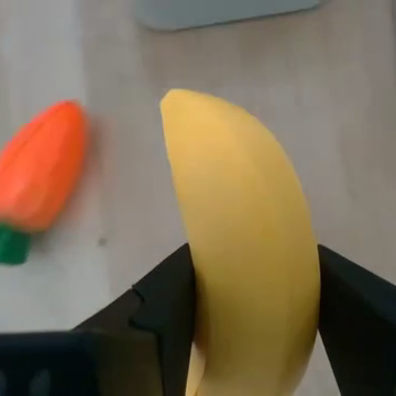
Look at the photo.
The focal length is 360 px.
> quick check: pixel <260, 204> or pixel <166, 243> closer to cam?
pixel <260, 204>
> What distance separates pixel <373, 237> from the camera? [millimetres] Number only.
188
> Determine the distance from pixel <273, 76> to the yellow banana located at <240, 209>. [millimetres] Number only.
146
> between pixel <349, 332> and pixel <341, 46> which is further from camera
pixel <341, 46>
> Say whether pixel <187, 80> sits closer to the lens than the yellow banana located at <240, 209> does. Return a boolean.
false
> What's the distance to pixel <273, 76> from the camera position? [millimetres] Number only.
202
> need distance pixel <341, 46> to pixel <187, 80>
[millimetres] Number only.
91
